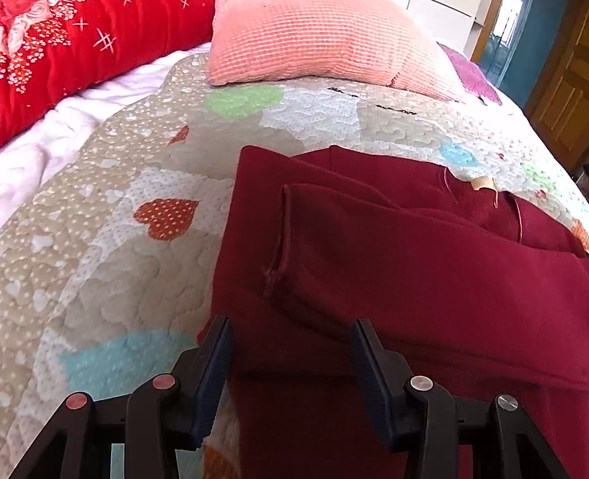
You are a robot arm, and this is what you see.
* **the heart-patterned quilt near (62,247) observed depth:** 16.1 cm
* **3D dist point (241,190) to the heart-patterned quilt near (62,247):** 12.9 cm
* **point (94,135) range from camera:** 24.1 cm
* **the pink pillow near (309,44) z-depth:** 31.9 cm
